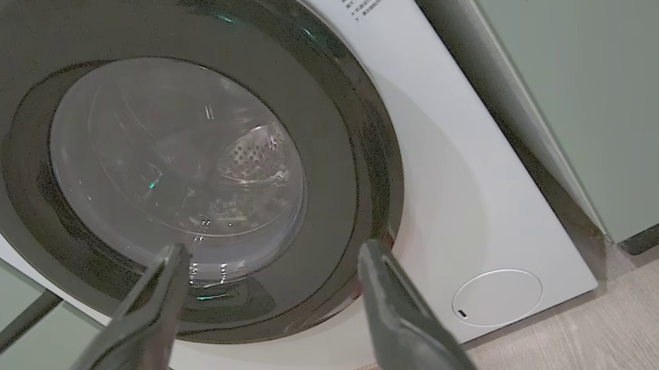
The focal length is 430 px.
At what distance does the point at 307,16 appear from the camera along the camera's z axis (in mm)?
335

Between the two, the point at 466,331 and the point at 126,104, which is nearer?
the point at 126,104

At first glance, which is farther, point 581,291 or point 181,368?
point 181,368

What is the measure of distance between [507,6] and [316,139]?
20.5 cm

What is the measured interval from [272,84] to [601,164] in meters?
0.366

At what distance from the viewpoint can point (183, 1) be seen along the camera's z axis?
0.331 m

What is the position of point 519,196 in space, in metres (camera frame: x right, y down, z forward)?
(0.210, 0.014, 0.500)

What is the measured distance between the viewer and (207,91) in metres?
0.423

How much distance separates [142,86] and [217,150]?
10.8 cm

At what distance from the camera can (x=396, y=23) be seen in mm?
386

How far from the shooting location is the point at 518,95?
44.4cm

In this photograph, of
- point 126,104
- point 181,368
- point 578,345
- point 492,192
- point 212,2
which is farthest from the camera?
point 181,368

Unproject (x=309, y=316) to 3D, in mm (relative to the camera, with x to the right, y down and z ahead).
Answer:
(-26, 170, 536)

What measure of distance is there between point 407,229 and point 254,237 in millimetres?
192

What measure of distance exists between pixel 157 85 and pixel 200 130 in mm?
67

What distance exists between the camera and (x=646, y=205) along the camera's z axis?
524 mm

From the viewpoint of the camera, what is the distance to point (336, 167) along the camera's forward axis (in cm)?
42.9

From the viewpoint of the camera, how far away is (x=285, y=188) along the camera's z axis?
0.503m

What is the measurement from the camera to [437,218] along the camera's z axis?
1.680 feet

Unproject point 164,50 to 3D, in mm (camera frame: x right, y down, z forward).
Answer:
(-149, -122, 365)

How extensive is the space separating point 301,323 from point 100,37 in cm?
40.7

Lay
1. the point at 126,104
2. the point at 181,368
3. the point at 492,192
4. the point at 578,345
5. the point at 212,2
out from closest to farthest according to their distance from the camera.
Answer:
the point at 212,2
the point at 126,104
the point at 492,192
the point at 578,345
the point at 181,368
